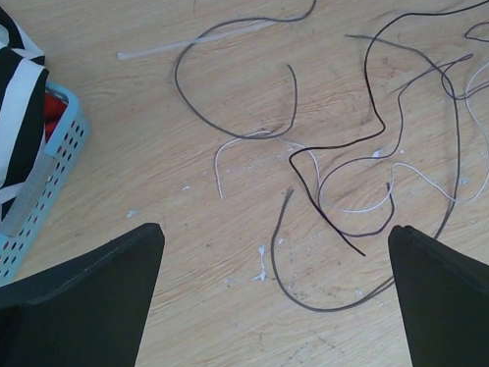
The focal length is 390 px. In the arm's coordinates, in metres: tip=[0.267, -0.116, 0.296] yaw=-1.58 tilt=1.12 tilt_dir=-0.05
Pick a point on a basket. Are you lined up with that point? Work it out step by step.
Basket: pixel (8, 249)
Spot straight below the gripper: (243, 267)
Gap right in the image ≈ -0.229 m
Gap up in the image ≈ 0.014 m
Image right, in the arm's axes = (cos(yaw), sin(yaw)) = (cos(-1.58), sin(-1.58)) = (-0.009, -1.000)
Image up, in the arm's axes = (-sin(yaw), cos(yaw)) = (1.000, -0.009)
Move = gap right * image right + gap up * image up = -0.229 * (-0.009, -1.000) + 0.014 * (1.000, -0.009) = (0.016, 0.229) m
New position = tip + move = (0.267, -0.116) + (0.016, 0.229) = (0.283, 0.113) m
Distance to move = sqrt(0.016^2 + 0.229^2) = 0.230 m
Lined up (within 0.02 m)? 0.230 >= 0.02, so no
